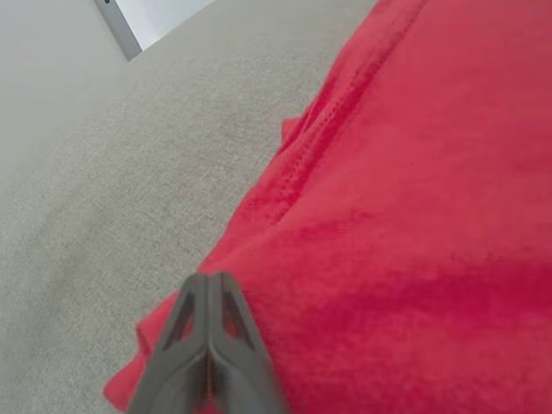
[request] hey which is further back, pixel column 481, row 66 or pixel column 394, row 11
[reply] pixel column 394, row 11
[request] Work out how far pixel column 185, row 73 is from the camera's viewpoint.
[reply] 34.4 cm
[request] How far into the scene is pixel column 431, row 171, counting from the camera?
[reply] 11.8 cm
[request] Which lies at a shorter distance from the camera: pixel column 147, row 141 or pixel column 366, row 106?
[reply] pixel column 366, row 106
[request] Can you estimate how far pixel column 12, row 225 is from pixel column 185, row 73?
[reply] 17.5 cm
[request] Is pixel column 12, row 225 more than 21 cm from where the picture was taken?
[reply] yes
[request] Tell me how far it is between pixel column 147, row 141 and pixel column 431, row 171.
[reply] 20.5 cm
